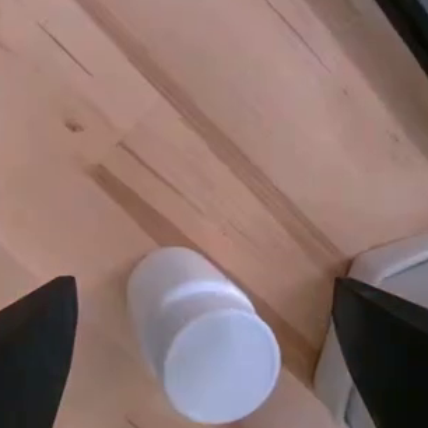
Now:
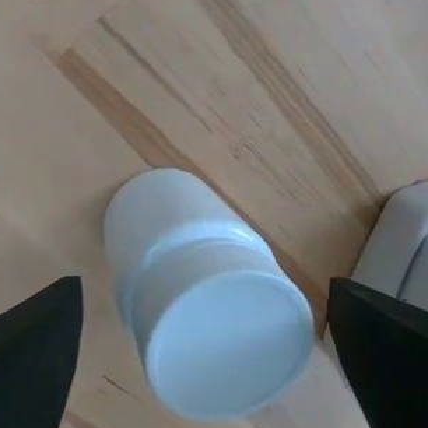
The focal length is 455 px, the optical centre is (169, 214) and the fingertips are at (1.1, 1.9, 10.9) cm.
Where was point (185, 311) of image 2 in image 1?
[189, 339]
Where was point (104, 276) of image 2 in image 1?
[128, 330]
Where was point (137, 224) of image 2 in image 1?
[151, 285]
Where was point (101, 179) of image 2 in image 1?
[122, 255]
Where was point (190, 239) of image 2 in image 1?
[191, 292]
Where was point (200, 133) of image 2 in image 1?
[197, 218]
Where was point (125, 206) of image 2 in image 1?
[142, 274]
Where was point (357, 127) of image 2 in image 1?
[319, 209]
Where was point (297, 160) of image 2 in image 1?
[273, 234]
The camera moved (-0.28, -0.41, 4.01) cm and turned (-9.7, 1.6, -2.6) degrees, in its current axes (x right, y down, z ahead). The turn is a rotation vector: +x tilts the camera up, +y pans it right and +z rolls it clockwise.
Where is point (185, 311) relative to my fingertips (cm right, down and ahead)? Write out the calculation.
In image 1: (189, 339)
Lens distortion: small
Without the rotation = (189, 339) rotated by (9.7, -1.6, 2.6) degrees = (172, 260)
Shift in y = 260 - 311 = -51 px
Pixels from centre = 260 - 214 = 46 px
Depth = (focal length * move down - pixels from centre * move ahead) / shift = (455 * (-0.41) - 46 * 4.01) / (-51) = (-186.55 - 184.46) / (-51) = -371.01 / (-51) = 7.3 cm
Right of the camera = (x - centre x) * depth / focal length = (185 - 169) * 7.3 / 455 = 0.3 cm
Down from the camera = (y - centre y) * depth / focal length = (311 - 214) * 7.3 / 455 = 1.6 cm
From the fingertips = (right, down, depth) - fingertips = (0.3, 1.6, 7.3) - (1.1, 1.9, 10.9) = (-0.8, -0.3, -3.6) cm
Would closing now pinch that exact spot? maybe
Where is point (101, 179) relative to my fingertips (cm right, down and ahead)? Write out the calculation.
In image 1: (122, 255)
Lens distortion: small
Without the rotation = (122, 255) rotated by (9.7, -1.6, 2.6) degrees = (109, 175)
Shift in x = 109 - 101 = 8 px, too small to triangulate
Depth ~ 12.8 cm
Right of the camera = (x - centre x) * depth / focal length = (101 - 169) * 12.8 / 455 = -1.9 cm
Down from the camera = (y - centre y) * depth / focal length = (179 - 214) * 12.8 / 455 = -1.0 cm
From the fingertips = (right, down, depth) - fingertips = (-1.9, -1.0, 12.8) - (1.1, 1.9, 10.9) = (-3.0, -2.9, 1.9) cm
Would closing now pinch that exact spot? no
